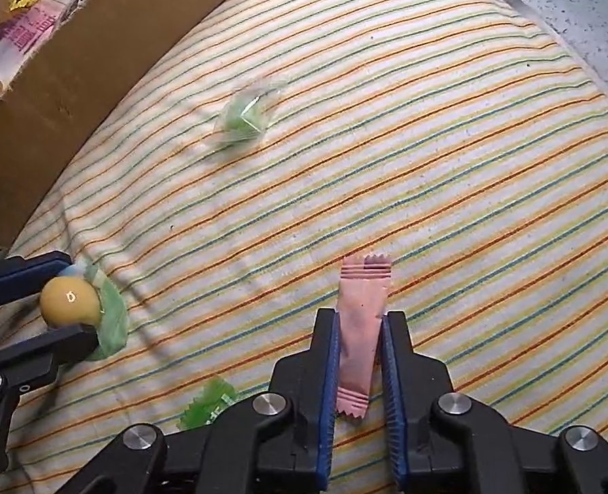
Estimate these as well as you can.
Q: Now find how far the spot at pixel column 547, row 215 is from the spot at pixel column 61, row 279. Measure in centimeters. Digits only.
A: 19.2
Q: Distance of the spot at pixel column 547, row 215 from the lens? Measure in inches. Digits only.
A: 5.0
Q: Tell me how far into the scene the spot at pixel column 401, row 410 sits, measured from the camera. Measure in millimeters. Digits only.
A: 82
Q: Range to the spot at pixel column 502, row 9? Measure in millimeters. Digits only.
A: 172
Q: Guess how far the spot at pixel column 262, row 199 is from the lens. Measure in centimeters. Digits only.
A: 15.6
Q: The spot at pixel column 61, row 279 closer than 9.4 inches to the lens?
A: Yep
